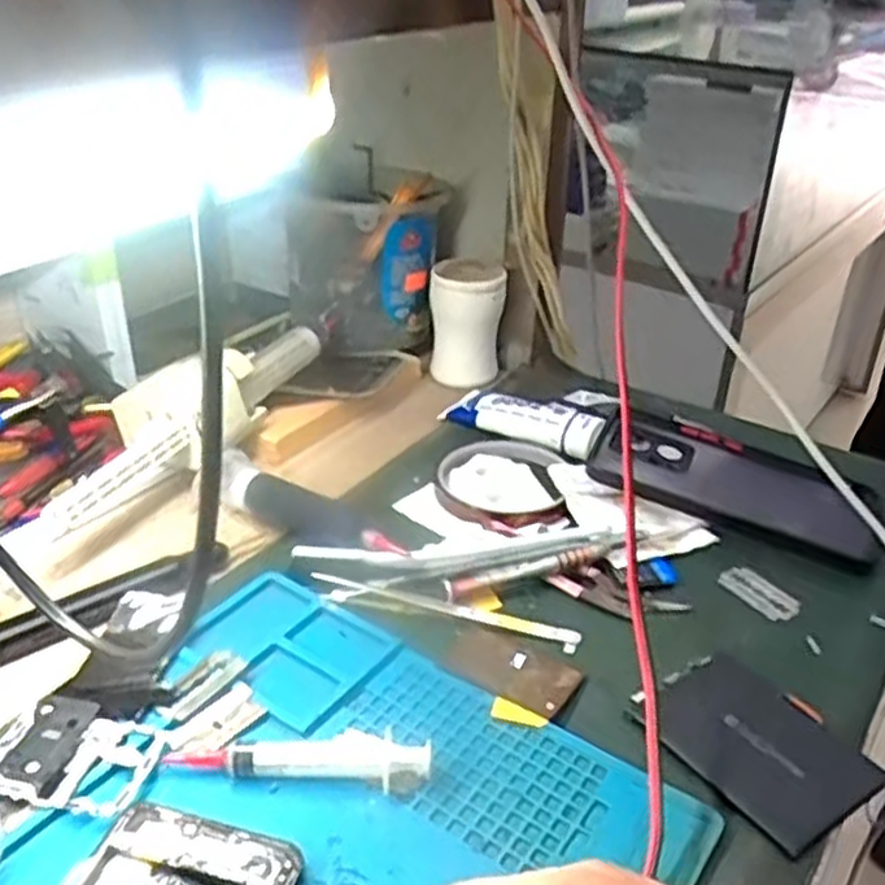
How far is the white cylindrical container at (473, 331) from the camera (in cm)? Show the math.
Opposite edges: (470, 259), (460, 388)
True span ≈ 9.5 cm
Span in pixels = √((470 - 460)² + (388 - 259)²) = 129 px
Focal length ≈ 920 px
Depth = focal length · true span / span in pixels = 920 · 9.5 / 129 = 67.8 cm
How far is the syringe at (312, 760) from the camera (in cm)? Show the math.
Opposite edges: (164, 755), (427, 780)
True span ≈ 10.6 cm
Span in pixels = √((427 - 164)² + (780 - 755)²) = 264 px
Depth = focal length · true span / span in pixels = 920 · 10.6 / 264 = 36.9 cm
